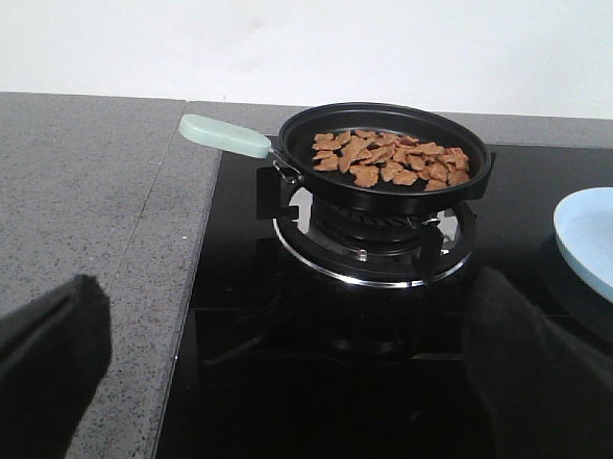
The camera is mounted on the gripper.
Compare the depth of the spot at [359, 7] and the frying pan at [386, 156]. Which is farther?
the spot at [359, 7]
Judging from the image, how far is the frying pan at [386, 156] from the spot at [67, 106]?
16.9 inches
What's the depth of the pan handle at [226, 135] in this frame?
13.6 inches
